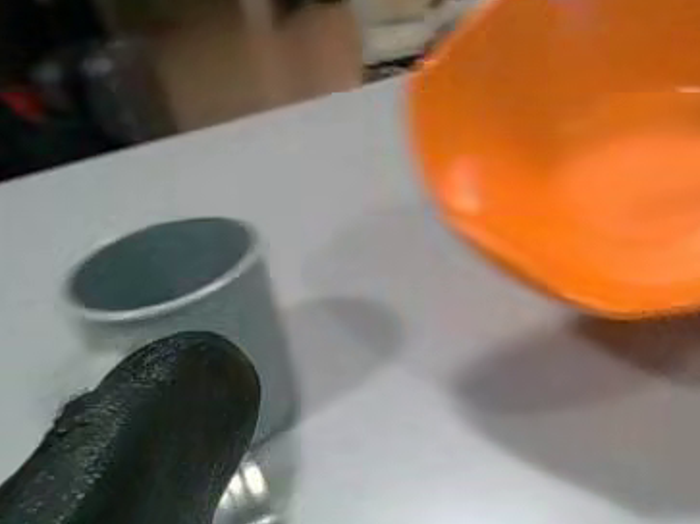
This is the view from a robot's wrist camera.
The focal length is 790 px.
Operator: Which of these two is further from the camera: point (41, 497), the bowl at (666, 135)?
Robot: The bowl at (666, 135) is further.
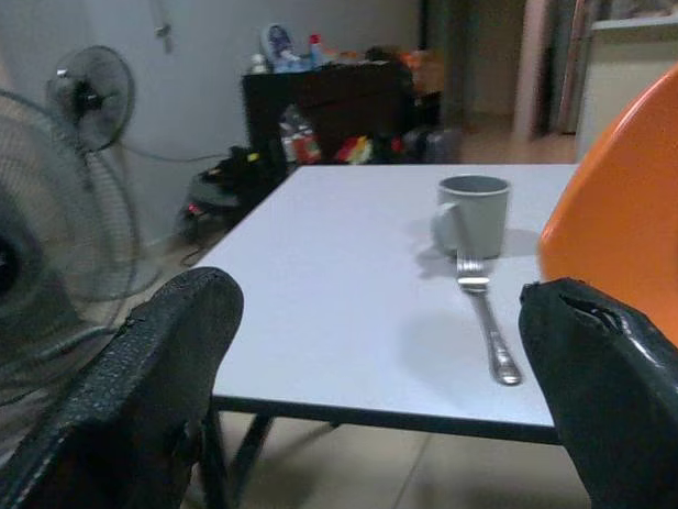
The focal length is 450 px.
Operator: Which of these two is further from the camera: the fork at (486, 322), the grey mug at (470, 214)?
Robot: The grey mug is further.
